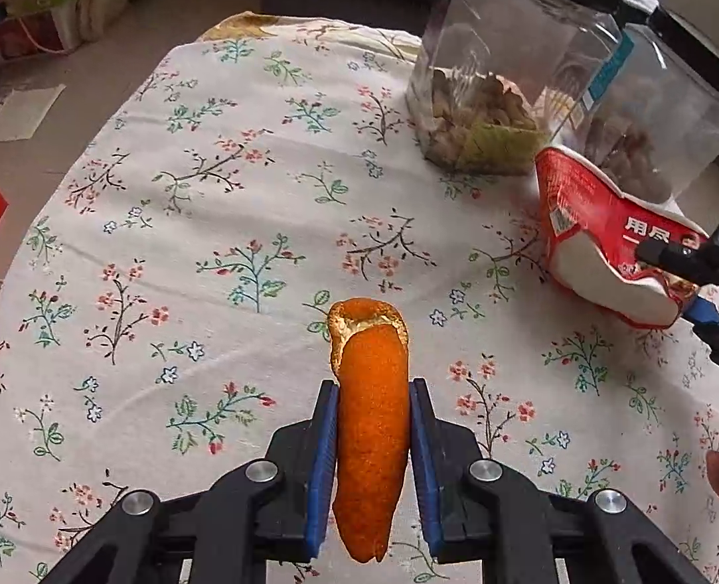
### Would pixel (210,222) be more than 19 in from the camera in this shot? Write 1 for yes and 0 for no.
0

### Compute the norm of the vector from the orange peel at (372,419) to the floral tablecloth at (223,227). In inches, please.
around 6.4 in

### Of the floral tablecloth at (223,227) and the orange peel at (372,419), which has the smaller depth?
the orange peel

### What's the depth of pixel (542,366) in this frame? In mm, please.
around 215 mm

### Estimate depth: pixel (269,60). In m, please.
around 0.285 m

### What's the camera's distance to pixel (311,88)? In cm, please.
around 28.0 cm

